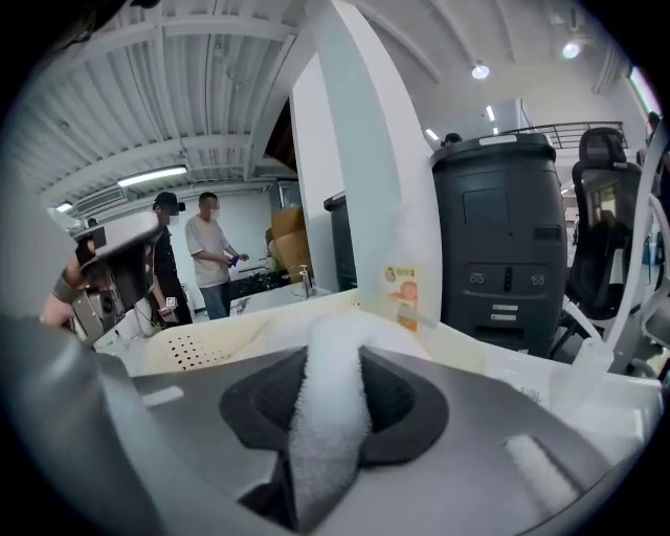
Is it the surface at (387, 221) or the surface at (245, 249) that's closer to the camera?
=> The surface at (387, 221), I think.
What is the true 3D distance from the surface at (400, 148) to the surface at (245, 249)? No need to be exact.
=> Close to 397 centimeters.
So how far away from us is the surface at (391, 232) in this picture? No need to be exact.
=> Looks like 41 centimeters.
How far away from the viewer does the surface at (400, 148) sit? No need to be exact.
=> About 35 centimeters from the camera.
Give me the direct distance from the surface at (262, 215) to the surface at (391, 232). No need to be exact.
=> I get 404 centimeters.
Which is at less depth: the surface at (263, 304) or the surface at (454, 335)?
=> The nearer one is the surface at (454, 335).
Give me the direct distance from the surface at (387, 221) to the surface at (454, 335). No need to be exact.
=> Close to 32 centimeters.
